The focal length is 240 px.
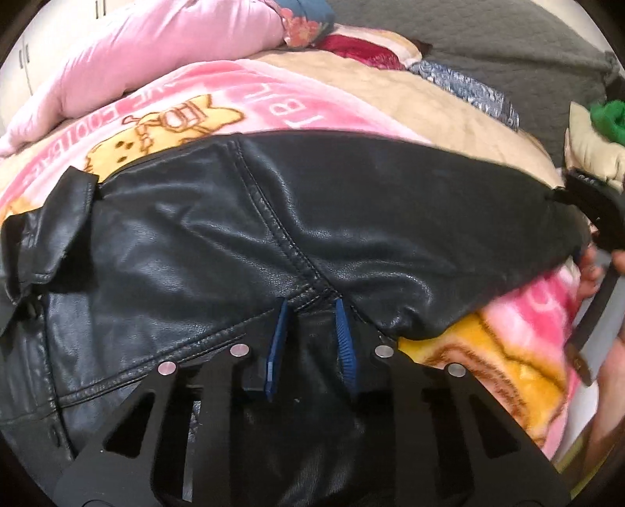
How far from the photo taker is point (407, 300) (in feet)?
0.350

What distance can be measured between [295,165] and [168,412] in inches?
5.60

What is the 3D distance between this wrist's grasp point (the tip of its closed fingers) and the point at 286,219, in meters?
0.053

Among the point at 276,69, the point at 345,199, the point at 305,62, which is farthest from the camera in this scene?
the point at 305,62

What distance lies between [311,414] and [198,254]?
0.098 meters

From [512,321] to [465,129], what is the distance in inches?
14.26

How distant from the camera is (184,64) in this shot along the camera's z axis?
1.296 ft

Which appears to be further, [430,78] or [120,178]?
[430,78]

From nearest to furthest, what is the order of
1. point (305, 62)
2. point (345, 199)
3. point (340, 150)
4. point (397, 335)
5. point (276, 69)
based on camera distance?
point (397, 335), point (345, 199), point (340, 150), point (276, 69), point (305, 62)

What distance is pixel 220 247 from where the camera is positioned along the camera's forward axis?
12.5 centimetres

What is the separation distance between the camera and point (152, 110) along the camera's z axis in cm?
25.2

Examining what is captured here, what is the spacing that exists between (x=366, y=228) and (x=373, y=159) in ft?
0.193

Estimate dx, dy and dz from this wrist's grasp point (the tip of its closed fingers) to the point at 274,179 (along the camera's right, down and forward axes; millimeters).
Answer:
(-23, -77, 10)

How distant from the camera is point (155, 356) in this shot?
0.091 meters

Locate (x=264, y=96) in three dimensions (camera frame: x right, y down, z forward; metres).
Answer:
(-0.063, -0.199, 0.265)

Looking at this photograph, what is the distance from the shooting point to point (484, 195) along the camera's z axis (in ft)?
0.476

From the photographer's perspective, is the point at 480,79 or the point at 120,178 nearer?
the point at 120,178

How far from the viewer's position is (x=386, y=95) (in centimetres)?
35.2

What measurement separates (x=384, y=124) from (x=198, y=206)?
22.6 centimetres

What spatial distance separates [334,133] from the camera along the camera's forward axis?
168 mm

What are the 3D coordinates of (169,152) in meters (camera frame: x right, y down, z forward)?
(-0.116, -0.078, 0.160)

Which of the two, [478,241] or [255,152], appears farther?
[255,152]

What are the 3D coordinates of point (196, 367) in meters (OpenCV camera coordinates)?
(-0.040, 0.041, 0.068)

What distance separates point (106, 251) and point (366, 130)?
0.262m

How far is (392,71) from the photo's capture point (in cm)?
49.7

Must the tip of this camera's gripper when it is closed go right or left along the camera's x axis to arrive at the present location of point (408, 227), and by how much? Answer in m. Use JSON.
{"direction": "right", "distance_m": 0.053}

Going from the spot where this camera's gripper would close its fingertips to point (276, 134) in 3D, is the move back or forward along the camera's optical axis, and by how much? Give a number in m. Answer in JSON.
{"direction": "forward", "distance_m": 0.031}
